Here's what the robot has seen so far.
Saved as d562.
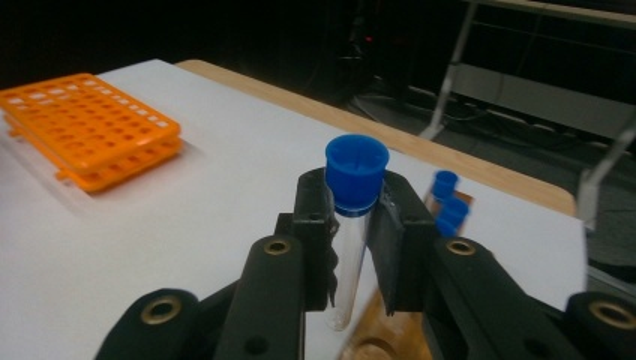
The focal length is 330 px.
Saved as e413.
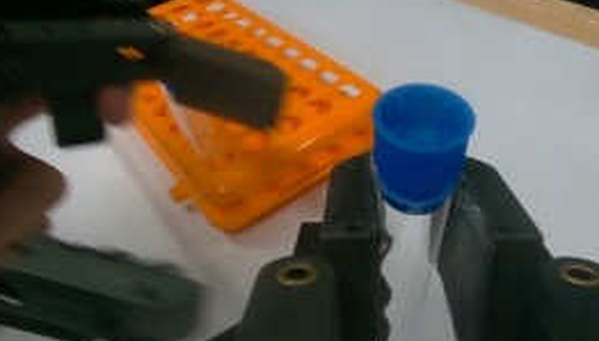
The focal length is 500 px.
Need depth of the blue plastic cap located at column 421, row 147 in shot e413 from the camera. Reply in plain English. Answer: 6.3cm.
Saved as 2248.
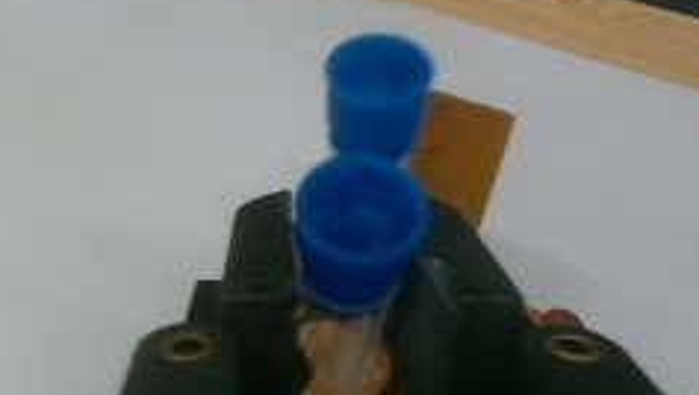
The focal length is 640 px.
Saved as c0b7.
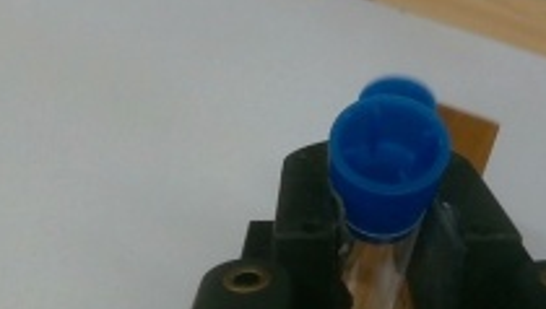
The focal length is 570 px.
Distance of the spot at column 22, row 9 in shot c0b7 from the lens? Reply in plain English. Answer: That's 35.1cm.
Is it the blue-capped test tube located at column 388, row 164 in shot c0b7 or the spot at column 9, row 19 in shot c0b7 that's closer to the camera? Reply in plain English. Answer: The blue-capped test tube located at column 388, row 164 in shot c0b7 is closer to the camera.
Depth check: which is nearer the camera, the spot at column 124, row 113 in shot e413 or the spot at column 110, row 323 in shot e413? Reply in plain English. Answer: The spot at column 110, row 323 in shot e413.
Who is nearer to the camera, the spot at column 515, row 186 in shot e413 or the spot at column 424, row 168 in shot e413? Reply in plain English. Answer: The spot at column 424, row 168 in shot e413 is nearer the lens.
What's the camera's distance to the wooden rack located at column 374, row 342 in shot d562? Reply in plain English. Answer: 16.8cm.
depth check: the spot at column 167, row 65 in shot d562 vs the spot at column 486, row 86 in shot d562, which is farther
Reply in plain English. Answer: The spot at column 486, row 86 in shot d562, it's more distant.
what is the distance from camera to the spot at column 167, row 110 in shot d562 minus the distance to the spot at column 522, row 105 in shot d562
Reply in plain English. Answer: Just about -99.2cm.
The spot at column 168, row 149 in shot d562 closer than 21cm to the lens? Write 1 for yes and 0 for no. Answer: 0
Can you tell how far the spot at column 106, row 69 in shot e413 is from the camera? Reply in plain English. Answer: About 16.0cm.
